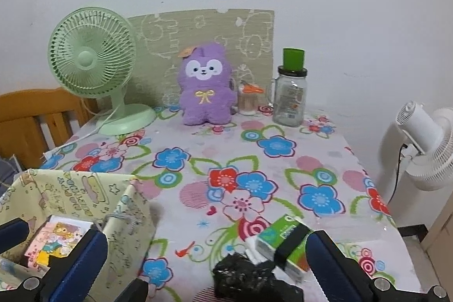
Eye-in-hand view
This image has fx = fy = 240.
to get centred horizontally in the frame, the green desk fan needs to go right.
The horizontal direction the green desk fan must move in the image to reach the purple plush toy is right.
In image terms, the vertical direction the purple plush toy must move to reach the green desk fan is up.
